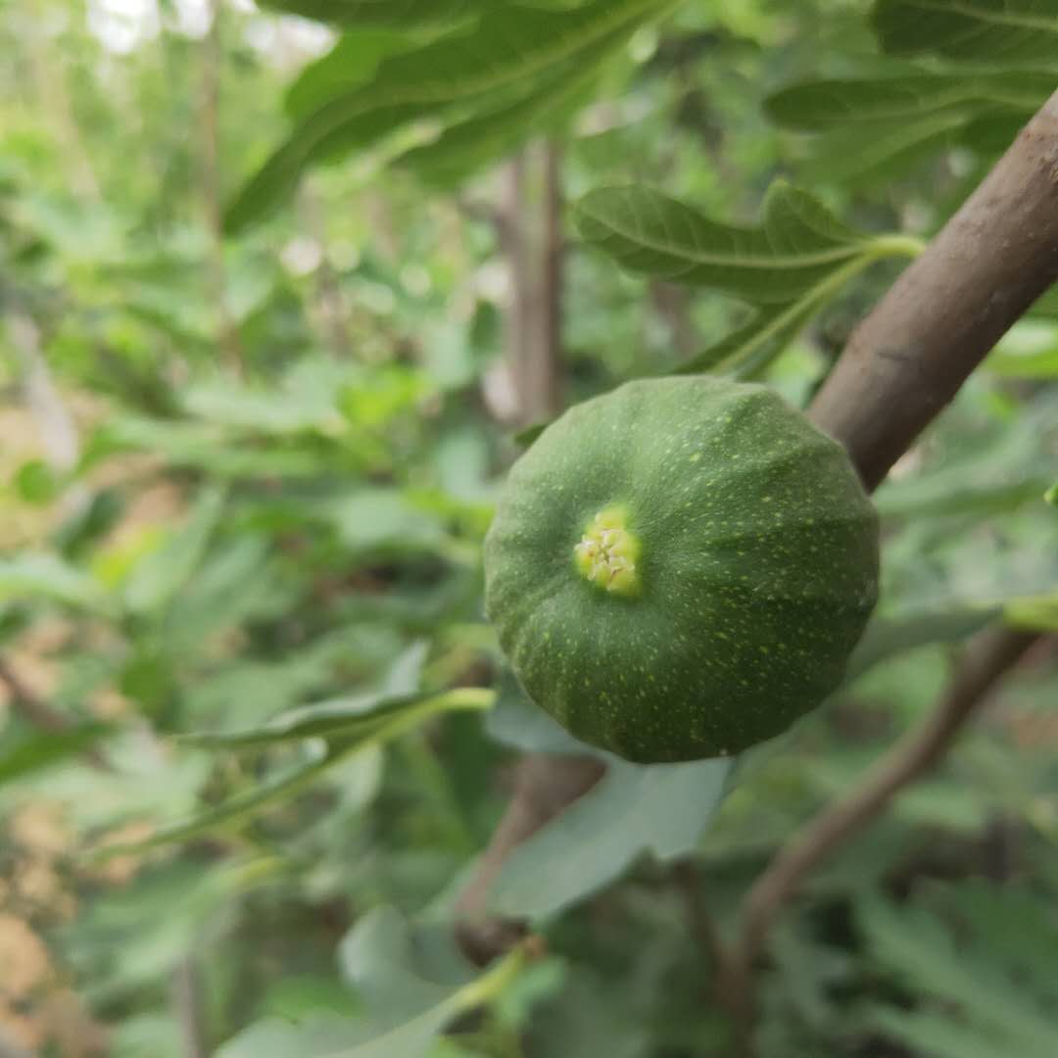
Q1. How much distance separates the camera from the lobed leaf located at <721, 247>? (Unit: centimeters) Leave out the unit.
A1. 23.4

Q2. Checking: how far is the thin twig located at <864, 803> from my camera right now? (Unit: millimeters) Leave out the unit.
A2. 406

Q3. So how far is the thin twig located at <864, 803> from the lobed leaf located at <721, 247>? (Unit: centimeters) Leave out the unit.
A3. 21.3

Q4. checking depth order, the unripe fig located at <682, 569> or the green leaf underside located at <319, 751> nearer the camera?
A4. unripe fig

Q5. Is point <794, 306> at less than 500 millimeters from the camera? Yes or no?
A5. yes

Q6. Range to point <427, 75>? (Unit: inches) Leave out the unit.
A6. 9.8

